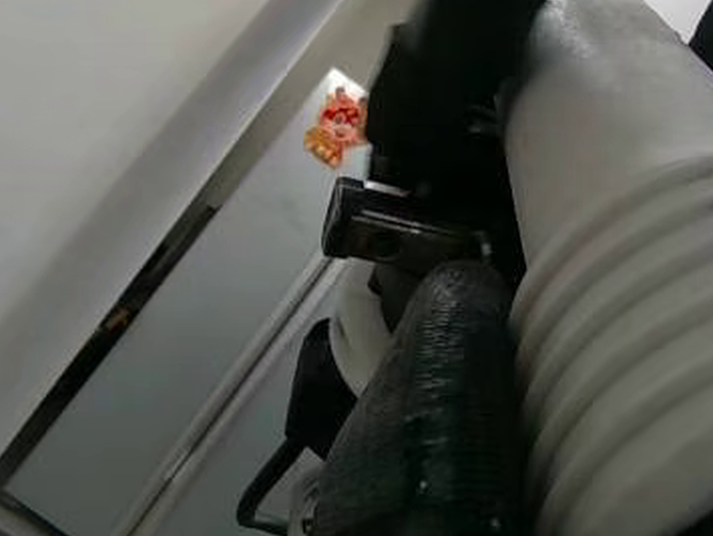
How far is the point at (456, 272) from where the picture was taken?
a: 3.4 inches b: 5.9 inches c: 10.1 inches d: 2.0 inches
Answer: a
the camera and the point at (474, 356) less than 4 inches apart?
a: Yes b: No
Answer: a
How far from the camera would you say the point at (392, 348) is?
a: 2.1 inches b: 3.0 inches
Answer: b
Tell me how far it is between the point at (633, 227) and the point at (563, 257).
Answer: 0.3 inches
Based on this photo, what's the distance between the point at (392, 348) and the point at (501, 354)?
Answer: 0.4 inches
